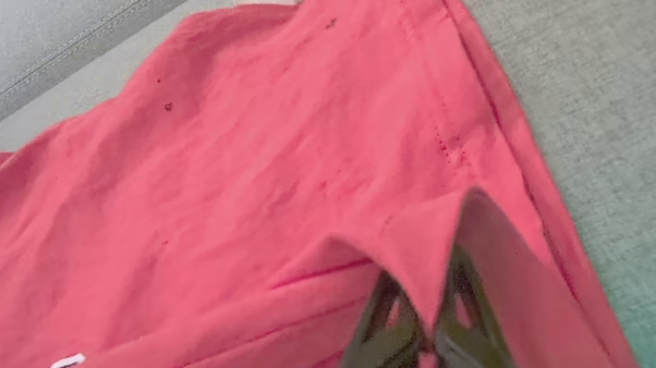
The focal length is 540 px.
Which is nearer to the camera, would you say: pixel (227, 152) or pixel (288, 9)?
pixel (227, 152)
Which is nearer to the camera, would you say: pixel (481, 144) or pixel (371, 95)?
pixel (481, 144)
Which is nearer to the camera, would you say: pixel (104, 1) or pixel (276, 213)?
pixel (276, 213)
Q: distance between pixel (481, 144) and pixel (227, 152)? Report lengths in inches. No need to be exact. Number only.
4
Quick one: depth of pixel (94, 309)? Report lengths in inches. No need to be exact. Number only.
7
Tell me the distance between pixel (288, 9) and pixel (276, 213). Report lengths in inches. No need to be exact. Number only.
4
